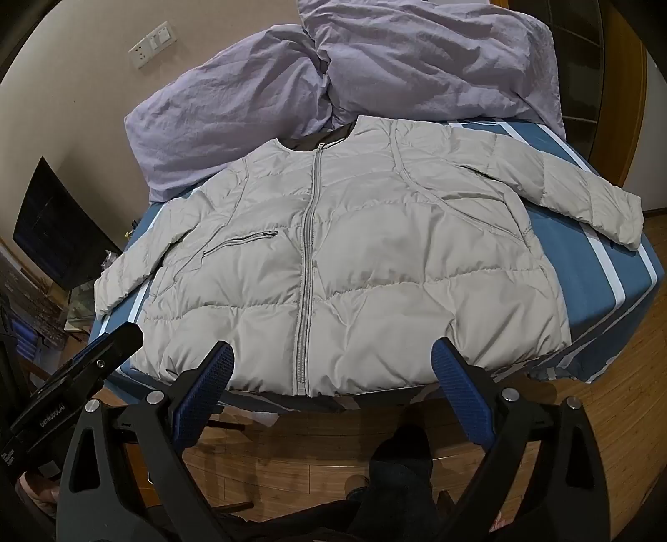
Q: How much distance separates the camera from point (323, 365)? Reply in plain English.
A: About 210 mm from the camera.
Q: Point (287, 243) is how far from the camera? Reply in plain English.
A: Somewhere near 298 mm.
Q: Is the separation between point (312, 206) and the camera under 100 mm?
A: no
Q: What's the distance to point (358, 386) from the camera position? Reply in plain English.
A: Point (358, 386) sits about 196 mm away.
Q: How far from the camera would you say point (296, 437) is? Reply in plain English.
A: I'd estimate 836 mm.
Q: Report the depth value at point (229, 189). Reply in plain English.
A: About 478 mm from the camera.
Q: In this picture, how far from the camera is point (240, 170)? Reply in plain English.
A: It's about 515 mm away.
